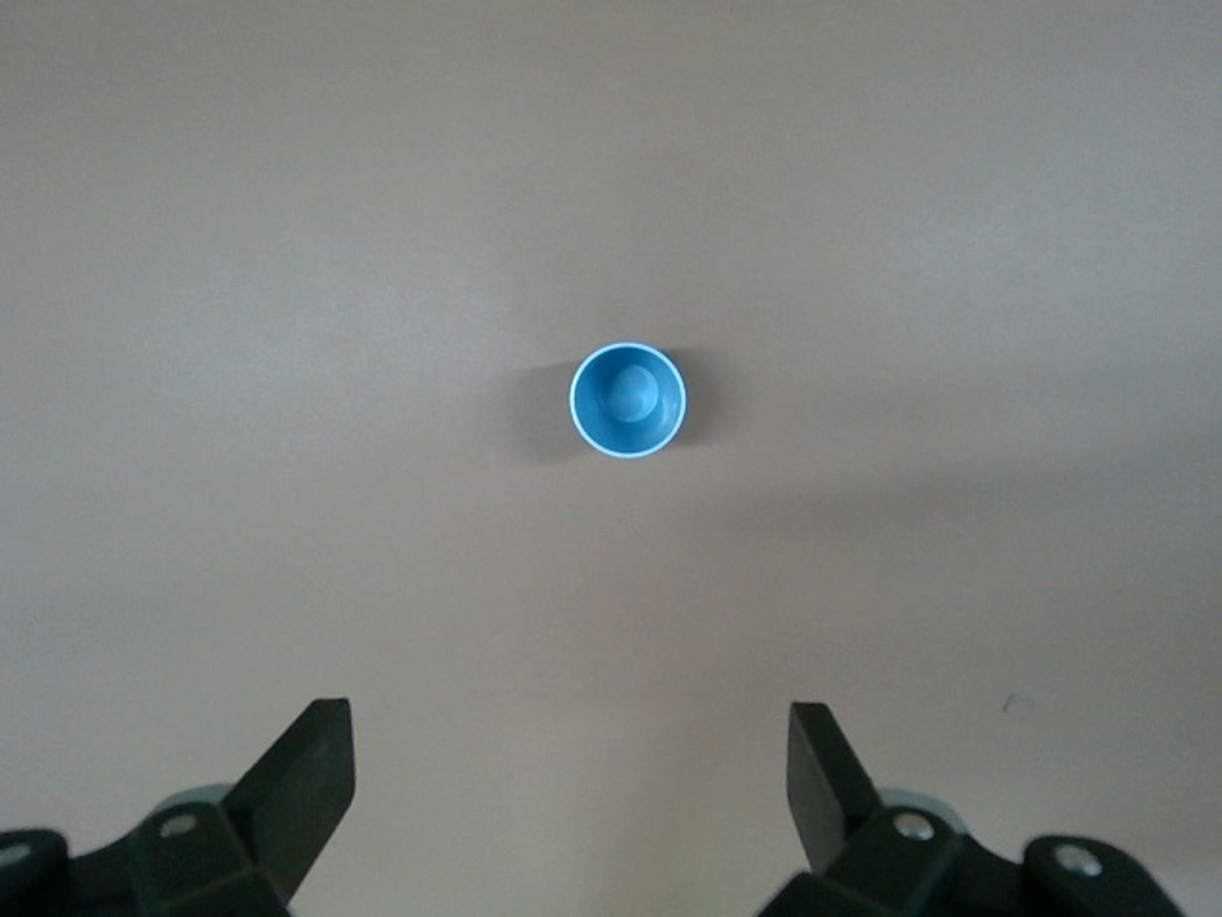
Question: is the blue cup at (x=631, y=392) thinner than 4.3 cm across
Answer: No

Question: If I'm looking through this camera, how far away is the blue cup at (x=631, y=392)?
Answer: Approximately 0.587 m

